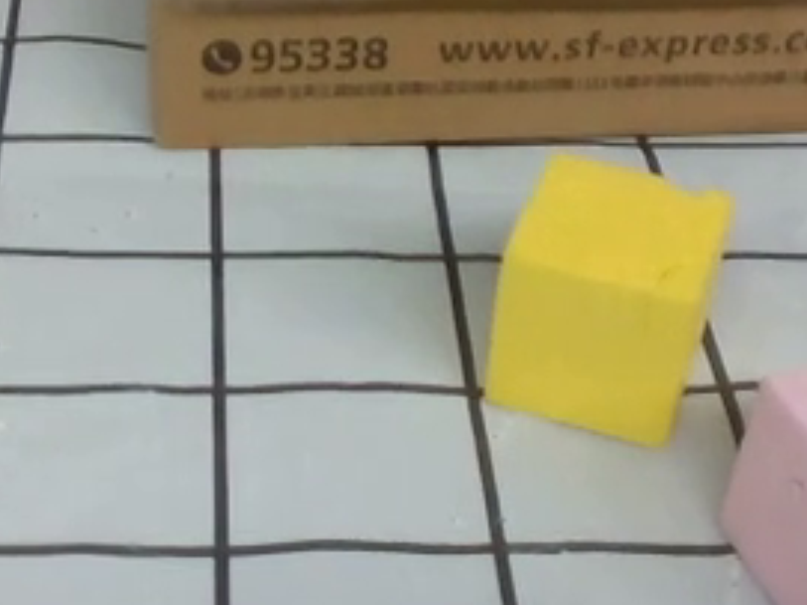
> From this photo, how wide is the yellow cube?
Roughly 3.5 centimetres.
